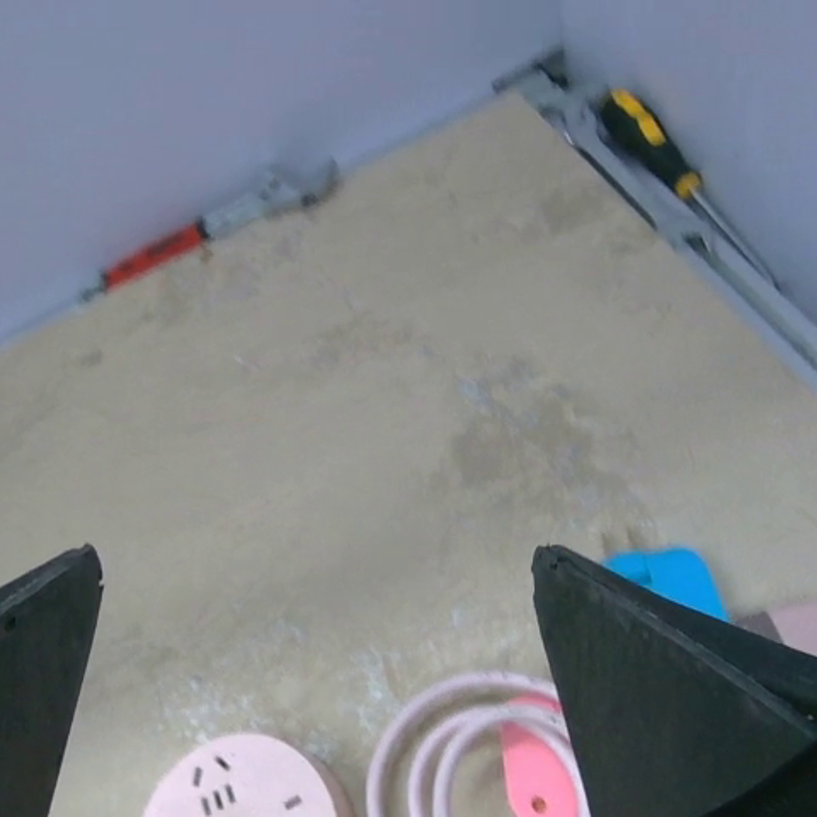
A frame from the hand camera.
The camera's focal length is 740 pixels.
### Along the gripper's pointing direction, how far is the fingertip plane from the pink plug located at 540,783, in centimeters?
approx. 1.9 centimeters

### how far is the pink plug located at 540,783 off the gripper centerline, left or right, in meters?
0.093 meters to the right

